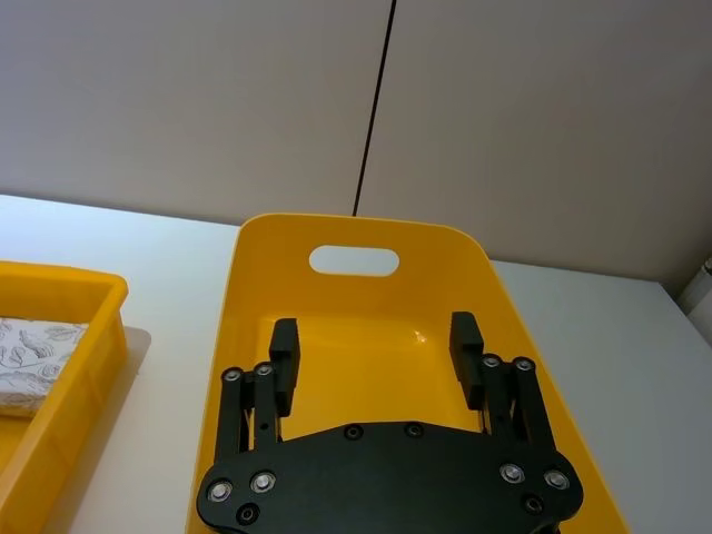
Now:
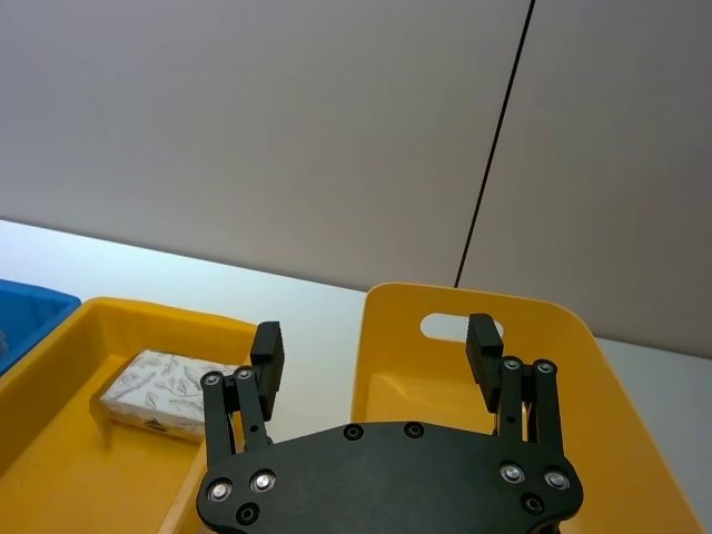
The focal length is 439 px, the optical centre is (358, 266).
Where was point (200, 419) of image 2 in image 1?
[41, 393]
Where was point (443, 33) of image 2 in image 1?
out of view
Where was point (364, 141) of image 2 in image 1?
[235, 47]
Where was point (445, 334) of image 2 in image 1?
[338, 268]
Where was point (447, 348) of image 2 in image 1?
[341, 283]
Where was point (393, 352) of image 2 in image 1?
[282, 291]
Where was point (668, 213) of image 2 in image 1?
[562, 129]
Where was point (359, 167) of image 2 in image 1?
[233, 80]
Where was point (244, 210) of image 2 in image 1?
[97, 137]
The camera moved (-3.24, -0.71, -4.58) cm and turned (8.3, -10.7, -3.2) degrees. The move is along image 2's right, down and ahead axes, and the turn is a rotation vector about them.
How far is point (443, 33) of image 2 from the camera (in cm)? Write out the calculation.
Match in image 1: out of view, so can't triangulate
Estimated depth ≈ 41.9 cm
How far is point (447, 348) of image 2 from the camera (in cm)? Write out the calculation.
Match in image 1: (341, 283)
Lens distortion: small
With the camera's turn undone = (341, 283) rotated by (-8.3, 10.7, 3.2) degrees = (421, 349)
Parallax in x = 421 - 447 = -26 px
Pixels from centre = 421 - 358 = 63 px
Depth = (focal length · move right - pixels from centre · move ahead) / parallax = (439 · (-3.24) - 63 · (-4.58)) / (-26) = (-1422.36 - (-288.54)) / (-26) = -1133.82 / (-26) = 43.6 cm
